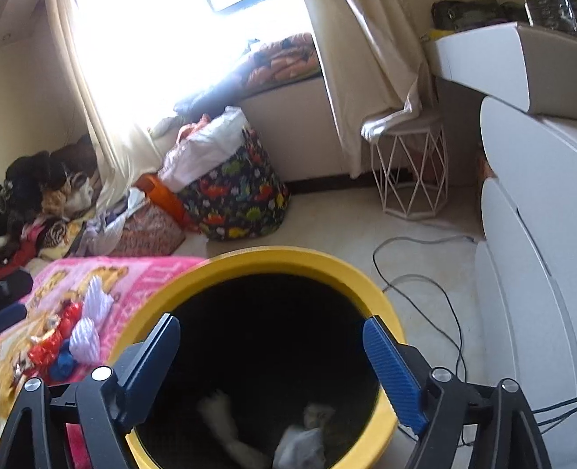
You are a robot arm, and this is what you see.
### camera to the point at [174, 199] longer than camera to the point at [225, 167]? (yes/no)
Yes

### Work out how far the point at [386, 138] is from the camera's viewpoint. I need it in m.
1.03 m

### Can you tell if the point at [271, 76] is closer to the camera than the point at [92, 190]? (yes/no)
Yes

